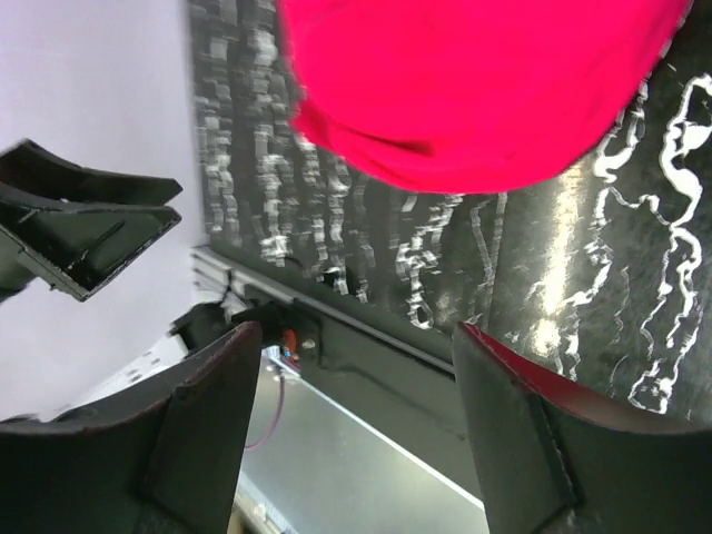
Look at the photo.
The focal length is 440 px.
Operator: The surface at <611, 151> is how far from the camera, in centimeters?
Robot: About 29.5 centimeters.
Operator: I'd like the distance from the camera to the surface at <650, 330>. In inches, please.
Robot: 11.9 inches.
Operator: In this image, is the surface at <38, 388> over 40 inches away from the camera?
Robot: no
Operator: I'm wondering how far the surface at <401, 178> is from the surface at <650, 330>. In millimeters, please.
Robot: I get 235 millimeters.
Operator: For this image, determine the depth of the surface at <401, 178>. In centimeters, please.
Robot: 40.8 centimeters.
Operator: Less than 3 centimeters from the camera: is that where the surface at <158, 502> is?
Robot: no
